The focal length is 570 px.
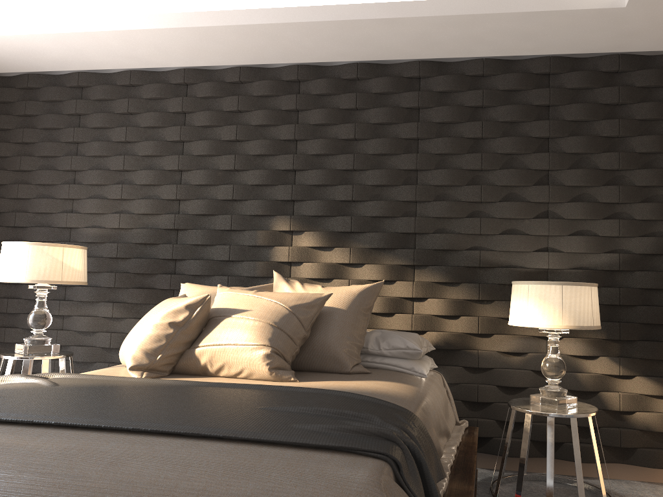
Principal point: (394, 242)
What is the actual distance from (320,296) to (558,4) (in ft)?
6.31

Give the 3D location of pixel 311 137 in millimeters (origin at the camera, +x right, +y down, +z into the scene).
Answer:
(-536, -682, 3684)

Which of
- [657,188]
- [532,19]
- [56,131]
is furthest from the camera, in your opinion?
[56,131]

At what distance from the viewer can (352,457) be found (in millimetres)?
1552

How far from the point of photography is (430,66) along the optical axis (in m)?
3.59

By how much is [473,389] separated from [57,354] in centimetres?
241

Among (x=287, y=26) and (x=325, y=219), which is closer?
(x=287, y=26)

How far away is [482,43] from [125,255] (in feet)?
8.75

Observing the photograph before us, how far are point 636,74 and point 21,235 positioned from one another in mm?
4204

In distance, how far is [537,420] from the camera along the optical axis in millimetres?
3317

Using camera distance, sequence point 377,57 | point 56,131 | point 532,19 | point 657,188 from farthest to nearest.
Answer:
point 56,131
point 377,57
point 657,188
point 532,19

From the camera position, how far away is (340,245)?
3.59m

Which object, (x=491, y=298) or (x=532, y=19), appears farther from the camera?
(x=491, y=298)

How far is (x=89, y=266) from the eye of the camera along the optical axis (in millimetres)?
3827

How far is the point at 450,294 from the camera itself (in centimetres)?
346

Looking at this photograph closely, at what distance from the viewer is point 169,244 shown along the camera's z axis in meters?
3.75

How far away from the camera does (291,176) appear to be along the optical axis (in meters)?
3.70

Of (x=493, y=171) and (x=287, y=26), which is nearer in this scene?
(x=287, y=26)

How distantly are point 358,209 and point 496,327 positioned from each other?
1.12 metres

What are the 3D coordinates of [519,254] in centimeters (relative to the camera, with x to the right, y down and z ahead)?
(75, 7, 342)

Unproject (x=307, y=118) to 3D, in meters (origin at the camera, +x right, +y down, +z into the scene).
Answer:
(-0.57, -0.81, 3.71)

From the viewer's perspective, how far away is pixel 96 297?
3809 millimetres

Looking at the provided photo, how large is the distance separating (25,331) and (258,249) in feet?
5.73
